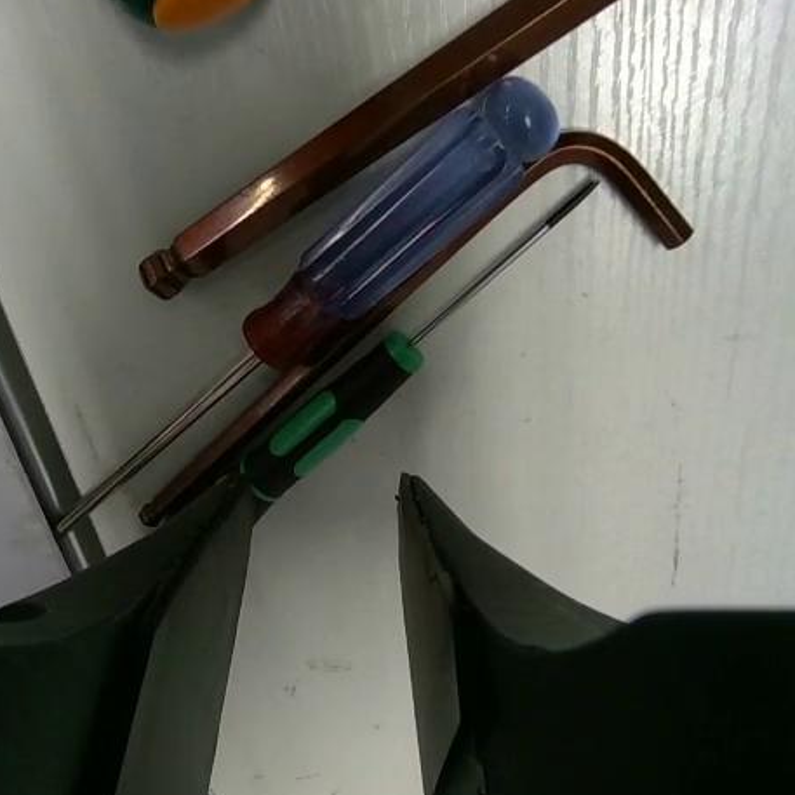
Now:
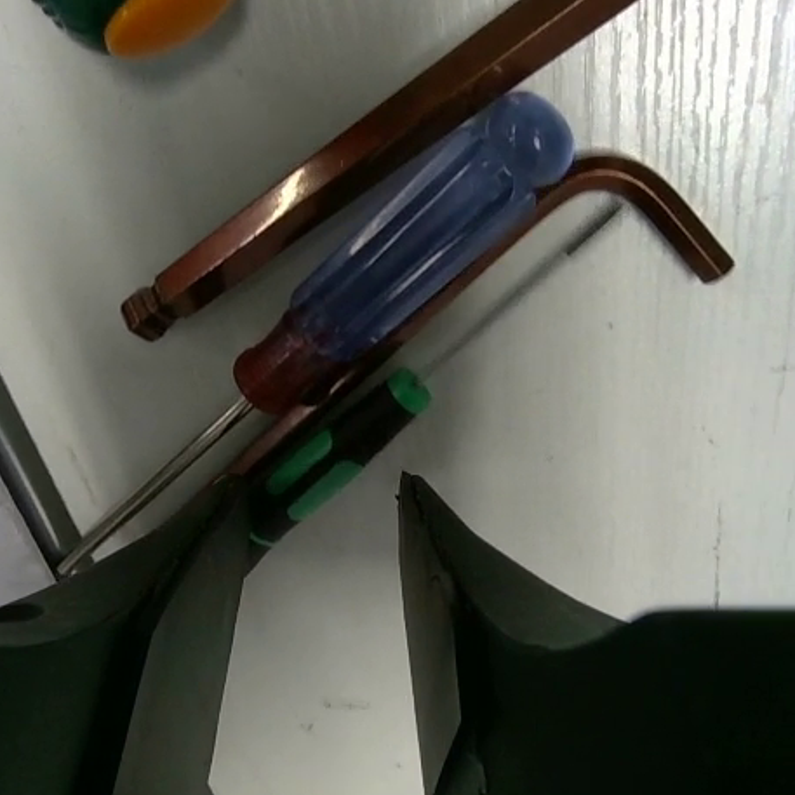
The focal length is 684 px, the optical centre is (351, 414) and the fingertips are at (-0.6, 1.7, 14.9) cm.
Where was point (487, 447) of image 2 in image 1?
[473, 407]
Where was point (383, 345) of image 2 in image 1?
[381, 306]
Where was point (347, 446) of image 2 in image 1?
[348, 403]
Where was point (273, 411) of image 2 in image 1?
[280, 367]
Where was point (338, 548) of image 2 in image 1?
[326, 518]
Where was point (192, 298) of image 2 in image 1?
[207, 259]
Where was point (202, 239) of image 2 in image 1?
[222, 202]
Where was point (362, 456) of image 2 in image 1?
[363, 413]
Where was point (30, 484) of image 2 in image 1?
[35, 443]
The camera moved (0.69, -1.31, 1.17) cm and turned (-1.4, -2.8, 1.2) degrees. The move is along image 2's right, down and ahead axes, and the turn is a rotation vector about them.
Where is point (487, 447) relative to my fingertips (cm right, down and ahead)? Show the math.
Same point in image 1: (473, 407)
Lens distortion: small
With the camera's turn undone = (473, 407) rotated by (1.4, 2.8, -1.2) degrees = (508, 387)
Parallax in y = 387 - 447 = -60 px
Pixels from centre = 387 - 414 = -27 px
Depth = (focal length * move down - pixels from centre * move ahead) / parallax = (684 * (-1.31) - (-27) * 1.17) / (-60) = (-896.04 - (-31.59)) / (-60) = -864.45 / (-60) = 14.4 cm
Right of the camera = (x - centre x) * depth / focal length = (487 - 351) * 14.4 / 684 = 2.9 cm
Down from the camera = (y - centre y) * depth / focal length = (447 - 414) * 14.4 / 684 = 0.7 cm
Offset = (right, down, depth) - fingertips = (2.9, 0.7, 14.4) - (-0.6, 1.7, 14.9) = (3.5, -1.0, -0.5) cm
Between the fingers? maybe
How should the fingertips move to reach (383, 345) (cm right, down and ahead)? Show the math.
Same point in image 1: (381, 306)
Lens distortion: small
With the camera's turn undone = (381, 306) rotated by (1.4, 2.8, -1.2) degrees = (412, 287)
Parallax in y = 287 - 345 = -58 px
Pixels from centre = 287 - 414 = -127 px
Depth = (focal length * move down - pixels from centre * move ahead) / parallax = (684 * (-1.31) - (-127) * 1.17) / (-58) = (-896.04 - (-148.59)) / (-58) = -747.45 / (-58) = 12.9 cm
Right of the camera = (x - centre x) * depth / focal length = (383 - 351) * 12.9 / 684 = 0.6 cm
Down from the camera = (y - centre y) * depth / focal length = (345 - 414) * 12.9 / 684 = -1.3 cm
Offset = (right, down, depth) - fingertips = (0.6, -1.3, 12.9) - (-0.6, 1.7, 14.9) = (1.2, -3.0, -2.0) cm
Between the fingers? no
